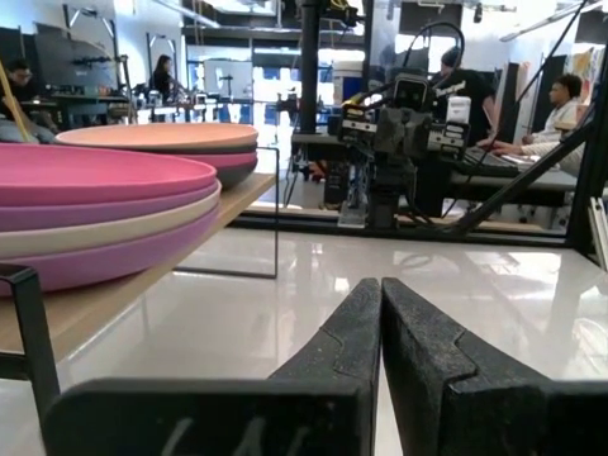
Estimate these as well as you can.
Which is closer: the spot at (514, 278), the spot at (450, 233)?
the spot at (514, 278)

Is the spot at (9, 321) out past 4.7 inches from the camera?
yes

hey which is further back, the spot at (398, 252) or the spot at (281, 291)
the spot at (398, 252)

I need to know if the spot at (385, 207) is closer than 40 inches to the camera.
yes

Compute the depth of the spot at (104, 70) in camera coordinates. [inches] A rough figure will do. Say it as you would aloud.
one hundred fifty-two inches

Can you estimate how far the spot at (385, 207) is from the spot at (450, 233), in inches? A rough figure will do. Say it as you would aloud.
five inches

